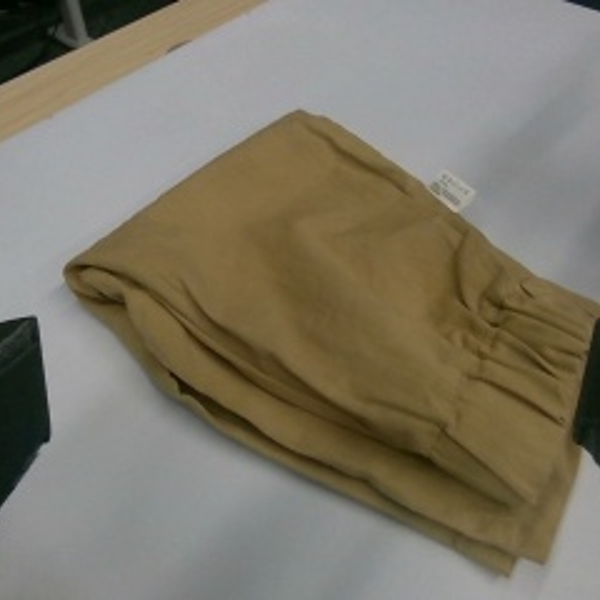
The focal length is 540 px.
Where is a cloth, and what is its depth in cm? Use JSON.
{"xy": [311, 303], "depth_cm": 24.1}
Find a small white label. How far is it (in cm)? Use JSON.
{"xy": [448, 188], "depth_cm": 29.1}
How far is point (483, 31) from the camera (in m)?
0.431
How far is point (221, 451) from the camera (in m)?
0.225
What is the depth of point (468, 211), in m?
0.311
